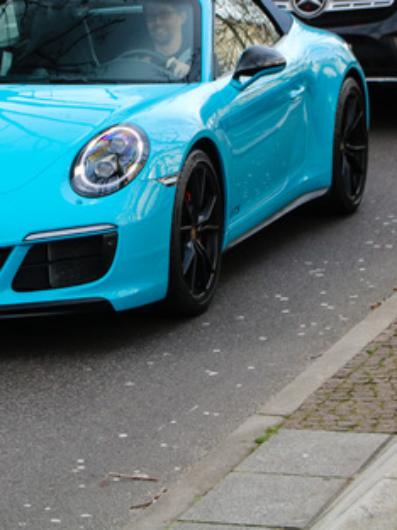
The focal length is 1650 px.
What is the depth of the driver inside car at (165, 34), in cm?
741.0
